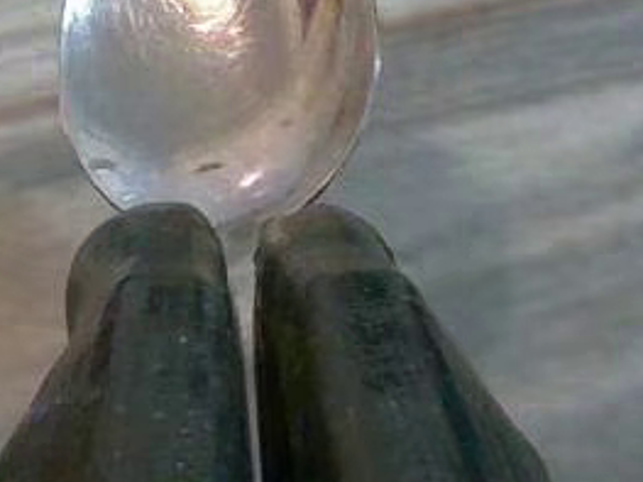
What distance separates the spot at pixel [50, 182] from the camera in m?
0.177
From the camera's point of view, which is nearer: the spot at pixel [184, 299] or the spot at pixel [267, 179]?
spot at pixel [184, 299]
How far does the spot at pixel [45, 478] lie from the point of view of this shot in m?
0.063
